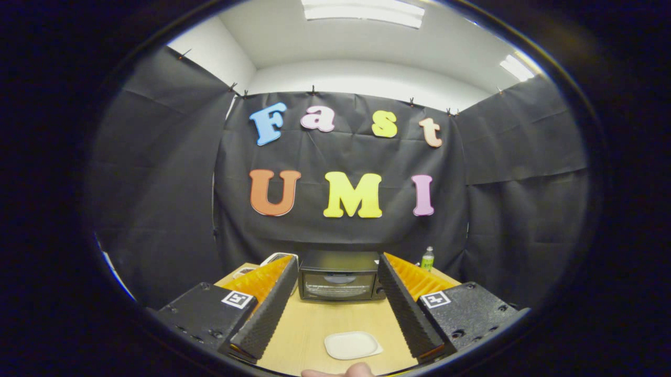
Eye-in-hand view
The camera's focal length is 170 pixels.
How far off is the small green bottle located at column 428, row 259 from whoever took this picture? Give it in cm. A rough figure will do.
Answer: 68 centimetres.
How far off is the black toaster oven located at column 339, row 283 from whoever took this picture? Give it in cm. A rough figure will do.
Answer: 47 centimetres.
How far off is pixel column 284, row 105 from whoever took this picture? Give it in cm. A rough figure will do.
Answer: 102 centimetres.
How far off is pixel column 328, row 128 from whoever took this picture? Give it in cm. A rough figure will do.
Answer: 105 centimetres.
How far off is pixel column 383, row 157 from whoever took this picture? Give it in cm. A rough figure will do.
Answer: 107 centimetres.
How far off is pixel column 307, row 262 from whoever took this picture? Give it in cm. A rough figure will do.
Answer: 58 centimetres.
